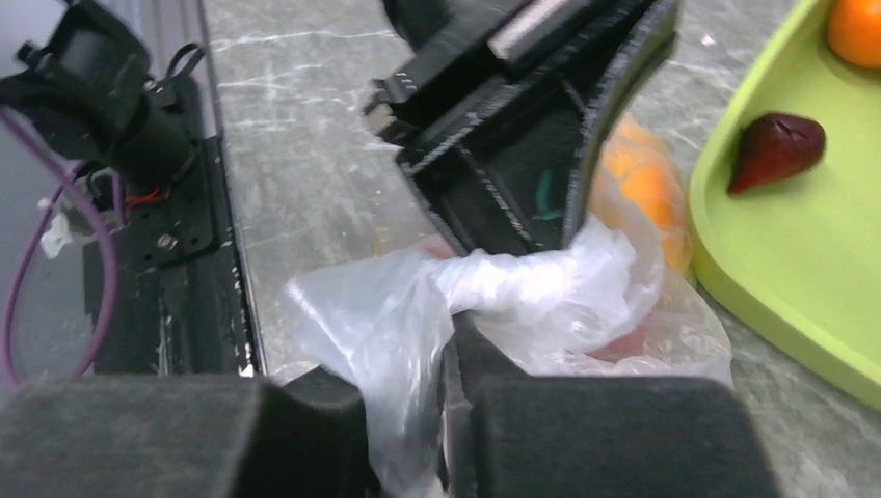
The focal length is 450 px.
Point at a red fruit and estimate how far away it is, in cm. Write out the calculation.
Position in the image: (781, 150)
Edge pixels: (761, 117), (782, 180)
Span in the image = sqrt((782 - 761)**2 + (180 - 117)**2) = 66 px
Actual span ~ 4.6 cm
Depth = focal length * actual span / span in the image = 450 * 4.6 / 66 = 31.4 cm
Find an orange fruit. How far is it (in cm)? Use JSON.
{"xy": [860, 47], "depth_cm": 33.8}
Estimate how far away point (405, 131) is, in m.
0.150
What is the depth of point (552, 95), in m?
0.146
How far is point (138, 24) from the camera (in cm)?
48.6
